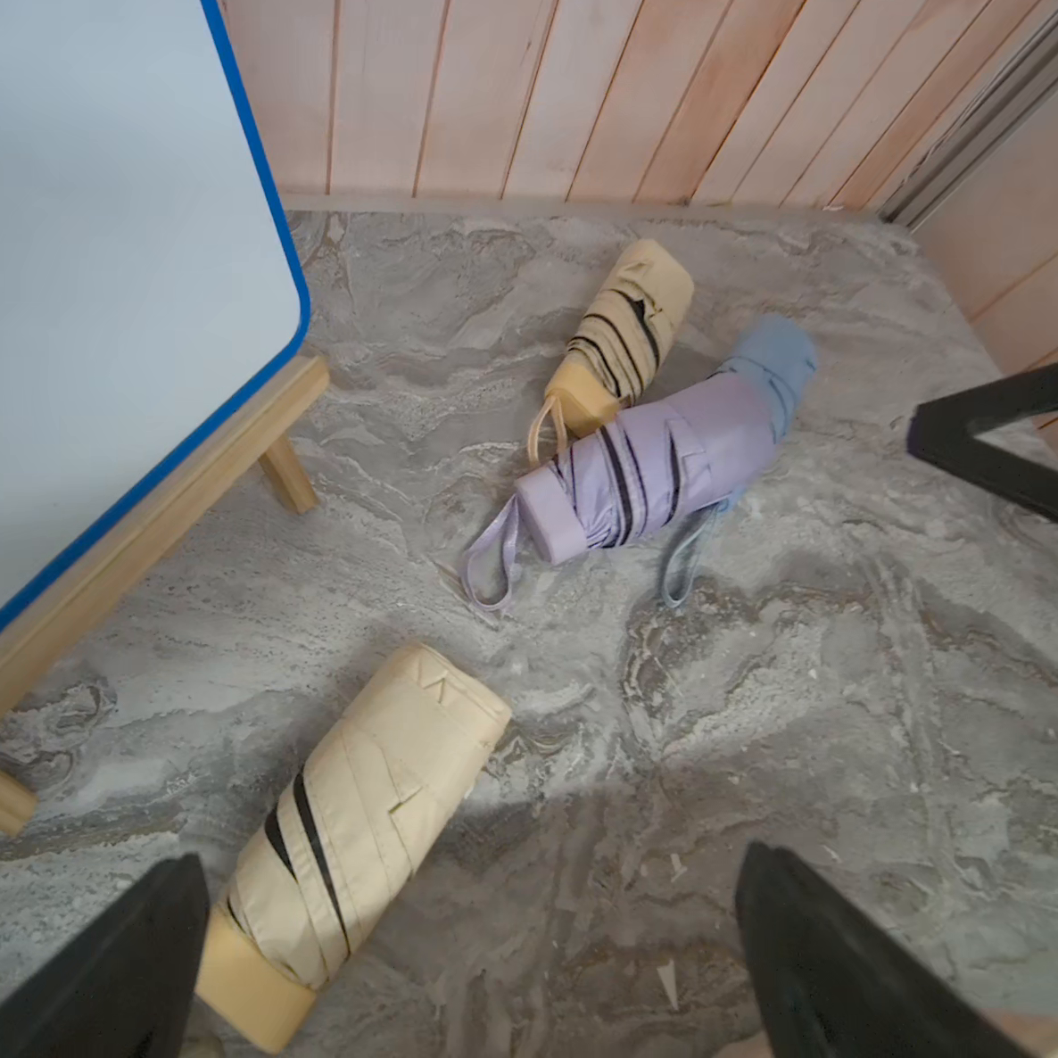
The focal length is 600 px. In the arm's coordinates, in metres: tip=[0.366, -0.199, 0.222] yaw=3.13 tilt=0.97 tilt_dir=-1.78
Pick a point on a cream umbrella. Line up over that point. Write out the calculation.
Cream umbrella: pixel (365, 822)
Spot straight below the gripper: (360, 867)
Offset right in the picture ≈ 0.001 m
Offset up in the picture ≈ 0.016 m
Picture right, in the arm's axes = (cos(yaw), sin(yaw)) = (cos(3.13), sin(3.13)) = (-1.000, 0.012)
Picture up, in the arm's axes = (-sin(yaw), cos(yaw)) = (-0.012, -1.000)
Move = offset right × picture right + offset up × picture up = 0.001 × (-1.000, 0.012) + 0.016 × (-0.012, -1.000) = (-0.001, -0.016) m
Goal = tip + move = (0.366, -0.199) + (-0.001, -0.016) = (0.365, -0.215) m
Length of the move = √((-0.001)² + (-0.016)²) = 0.016 m
Lined up before moving (within 0.02 m)? 0.016 < 0.02, so yes
